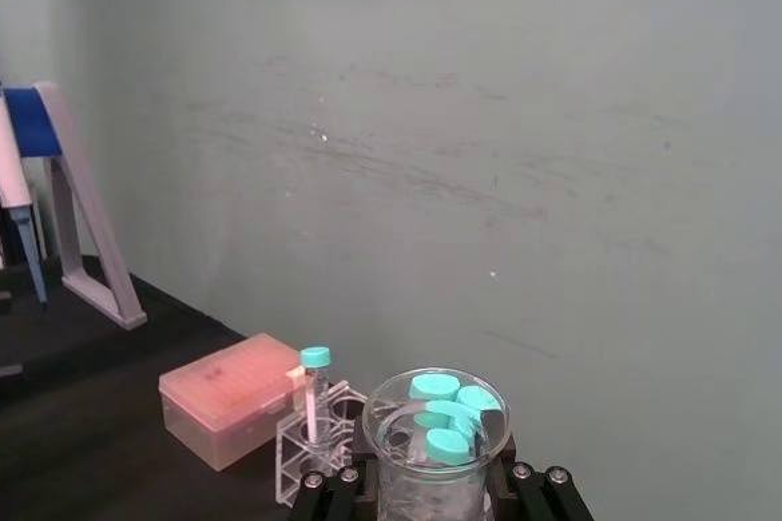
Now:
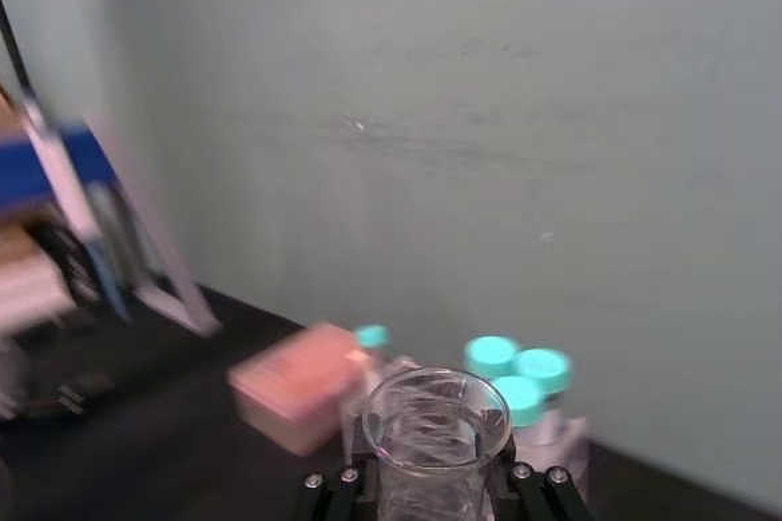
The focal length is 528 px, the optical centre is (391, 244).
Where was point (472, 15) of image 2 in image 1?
[450, 49]
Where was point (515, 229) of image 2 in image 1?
[465, 262]
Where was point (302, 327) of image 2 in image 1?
[243, 338]
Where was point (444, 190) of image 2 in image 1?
[400, 215]
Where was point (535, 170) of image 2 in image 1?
[491, 208]
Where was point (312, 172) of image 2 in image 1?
[269, 179]
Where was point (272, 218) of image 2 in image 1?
[221, 219]
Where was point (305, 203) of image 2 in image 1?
[258, 209]
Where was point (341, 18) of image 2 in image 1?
[321, 30]
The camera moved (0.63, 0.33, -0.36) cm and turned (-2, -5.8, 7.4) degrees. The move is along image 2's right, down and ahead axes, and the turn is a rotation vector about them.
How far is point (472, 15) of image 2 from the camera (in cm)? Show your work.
Match in image 1: (450, 49)
Lens distortion: small
Corrected for the turn = (450, 49) rotated by (2, 5.8, -7.4) degrees = (478, 15)
Shift in x = 478 - 472 = 6 px, too small to triangulate
Depth ~ 65.9 cm
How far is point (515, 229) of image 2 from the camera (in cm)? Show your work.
Match in image 1: (465, 262)
Lens distortion: small
Corrected for the turn = (465, 262) rotated by (2, 5.8, -7.4) degrees = (521, 230)
Shift in x = 521 - 515 = 6 px, too small to triangulate
Depth ~ 71.7 cm
